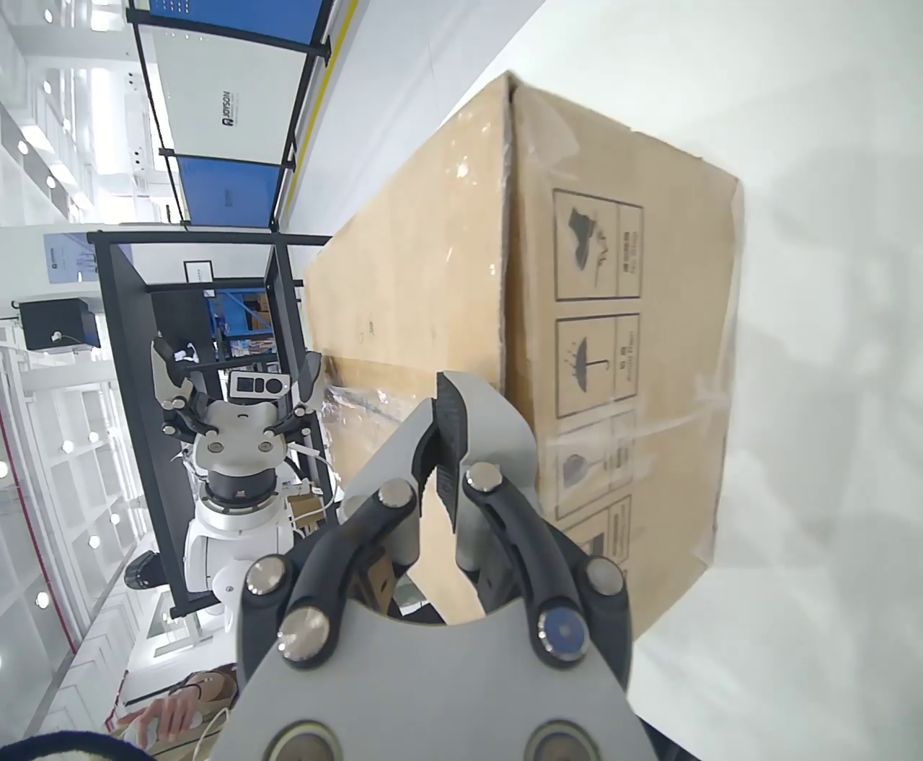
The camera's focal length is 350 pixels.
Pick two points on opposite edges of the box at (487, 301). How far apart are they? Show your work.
Real span ≈ 25.8 cm
Opposite edges: (345, 226), (726, 427)
Apparent span = sqrt((726 - 345)^2 + (427 - 226)^2) = 431 px
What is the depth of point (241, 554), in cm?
32.9
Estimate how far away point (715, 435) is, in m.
0.194
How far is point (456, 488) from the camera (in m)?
0.098
